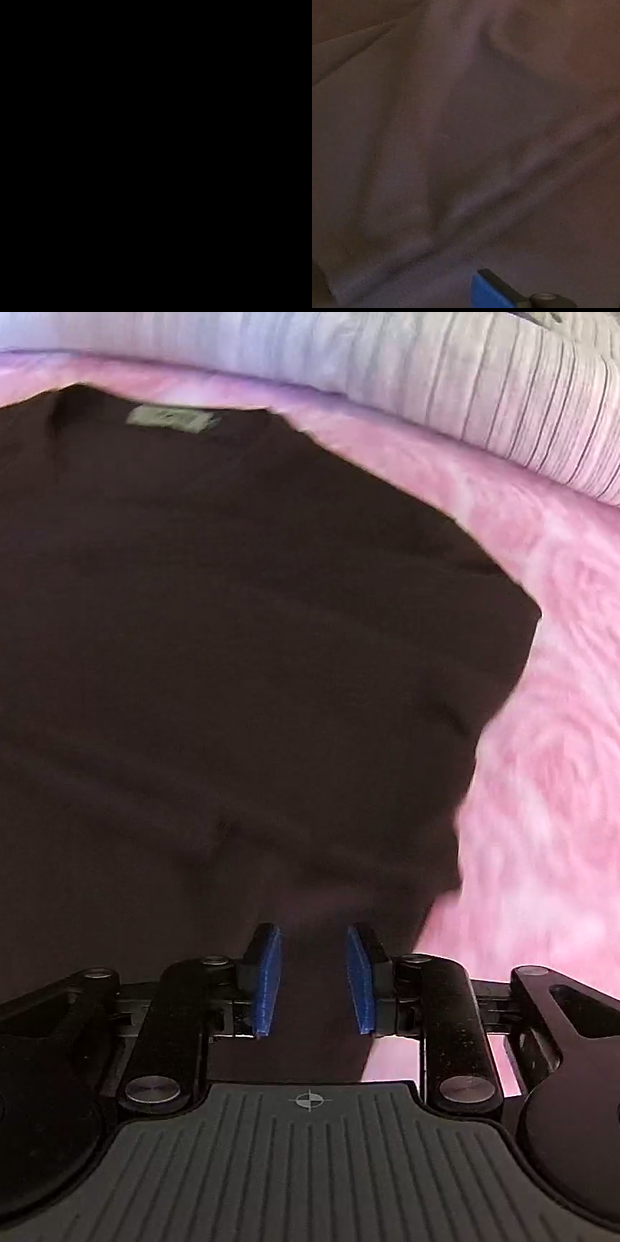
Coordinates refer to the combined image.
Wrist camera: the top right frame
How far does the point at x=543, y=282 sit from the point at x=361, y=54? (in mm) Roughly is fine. 154
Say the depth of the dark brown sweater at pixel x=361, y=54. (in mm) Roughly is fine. 223
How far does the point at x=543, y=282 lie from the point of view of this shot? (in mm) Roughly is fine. 195
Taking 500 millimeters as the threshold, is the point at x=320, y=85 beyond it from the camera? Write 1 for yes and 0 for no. 0
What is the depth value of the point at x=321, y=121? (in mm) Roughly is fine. 203
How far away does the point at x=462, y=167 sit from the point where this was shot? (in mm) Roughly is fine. 207
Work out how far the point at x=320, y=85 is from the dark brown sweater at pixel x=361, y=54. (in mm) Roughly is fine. 30
